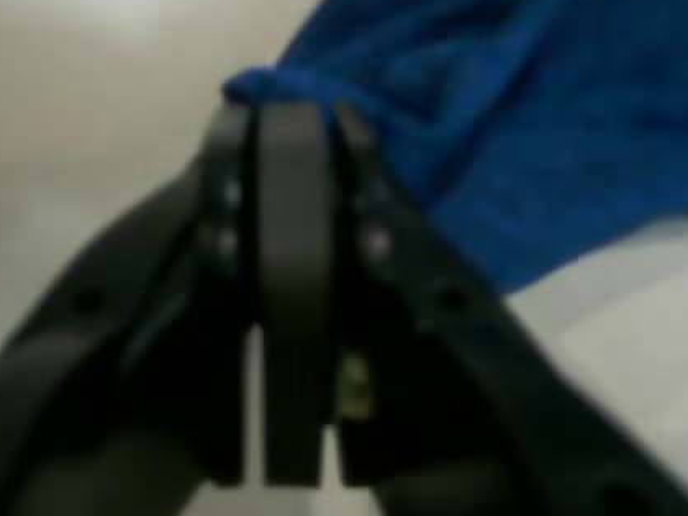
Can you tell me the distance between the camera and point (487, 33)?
0.143m

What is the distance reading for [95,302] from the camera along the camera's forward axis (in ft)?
0.280

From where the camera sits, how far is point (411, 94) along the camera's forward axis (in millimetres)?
142

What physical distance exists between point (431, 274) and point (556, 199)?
0.062 meters

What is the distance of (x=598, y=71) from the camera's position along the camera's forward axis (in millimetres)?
143

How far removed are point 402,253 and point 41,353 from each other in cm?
3.6

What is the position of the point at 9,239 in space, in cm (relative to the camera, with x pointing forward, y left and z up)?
(17.4, 6.7, 0.4)

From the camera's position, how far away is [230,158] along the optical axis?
105 mm

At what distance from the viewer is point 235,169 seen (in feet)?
0.340

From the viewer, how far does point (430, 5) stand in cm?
14.6

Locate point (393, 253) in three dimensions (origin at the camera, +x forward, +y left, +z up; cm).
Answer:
(9.1, -0.5, 0.1)

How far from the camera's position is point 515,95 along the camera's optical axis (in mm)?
144

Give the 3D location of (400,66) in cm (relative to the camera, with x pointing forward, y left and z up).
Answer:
(14.2, -0.9, 3.1)

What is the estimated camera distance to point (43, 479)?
67mm
